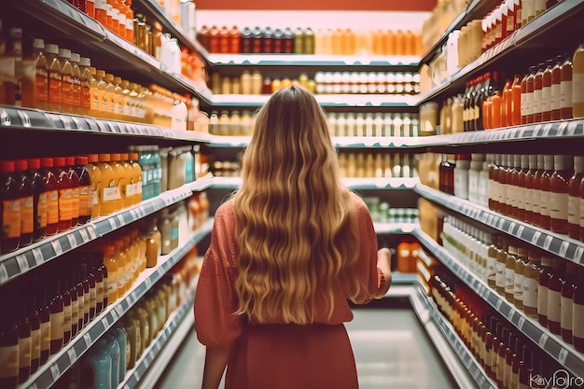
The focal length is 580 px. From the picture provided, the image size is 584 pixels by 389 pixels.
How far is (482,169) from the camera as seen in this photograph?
12.0ft

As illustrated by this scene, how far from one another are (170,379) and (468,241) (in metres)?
2.22

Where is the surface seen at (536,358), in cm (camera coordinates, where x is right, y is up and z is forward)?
(111, -74, 262)

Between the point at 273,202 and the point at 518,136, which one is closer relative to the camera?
the point at 273,202

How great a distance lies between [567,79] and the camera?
213 cm

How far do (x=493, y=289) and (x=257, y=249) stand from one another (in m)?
1.83

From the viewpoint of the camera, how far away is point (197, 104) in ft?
17.5

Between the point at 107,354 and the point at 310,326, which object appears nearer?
the point at 310,326

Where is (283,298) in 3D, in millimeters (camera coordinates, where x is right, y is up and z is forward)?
(-27, -313, 1731)

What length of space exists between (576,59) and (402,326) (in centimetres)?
365

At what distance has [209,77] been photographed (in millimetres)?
6188

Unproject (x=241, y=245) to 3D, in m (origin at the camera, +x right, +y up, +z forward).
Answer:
(-0.15, -0.15, 1.73)

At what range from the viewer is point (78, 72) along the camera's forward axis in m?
2.33

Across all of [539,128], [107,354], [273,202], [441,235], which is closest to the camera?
[273,202]

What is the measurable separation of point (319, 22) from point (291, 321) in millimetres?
5026

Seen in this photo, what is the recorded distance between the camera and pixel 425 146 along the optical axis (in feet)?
20.1

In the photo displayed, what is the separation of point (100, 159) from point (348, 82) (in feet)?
11.8

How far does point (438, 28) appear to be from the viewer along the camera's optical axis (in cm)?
504

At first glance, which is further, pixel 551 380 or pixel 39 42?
pixel 551 380

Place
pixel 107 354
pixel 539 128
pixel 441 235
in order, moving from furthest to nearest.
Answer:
pixel 441 235 > pixel 107 354 > pixel 539 128

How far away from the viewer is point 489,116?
126 inches

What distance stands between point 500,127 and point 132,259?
83.0 inches

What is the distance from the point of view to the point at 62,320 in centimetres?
210
